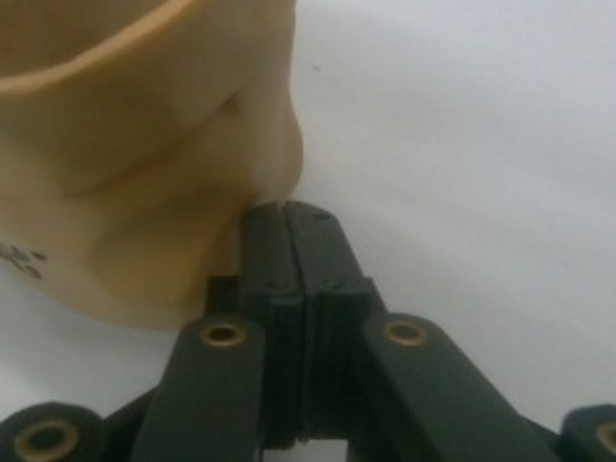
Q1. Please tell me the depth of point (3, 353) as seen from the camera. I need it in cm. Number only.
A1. 11.5

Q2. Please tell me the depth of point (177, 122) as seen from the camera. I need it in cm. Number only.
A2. 6.7

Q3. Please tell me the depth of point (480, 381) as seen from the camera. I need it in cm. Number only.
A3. 6.5

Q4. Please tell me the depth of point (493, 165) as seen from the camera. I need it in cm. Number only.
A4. 14.0

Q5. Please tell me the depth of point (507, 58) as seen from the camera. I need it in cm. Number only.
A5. 15.6

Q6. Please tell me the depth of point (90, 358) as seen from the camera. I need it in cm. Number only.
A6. 11.5

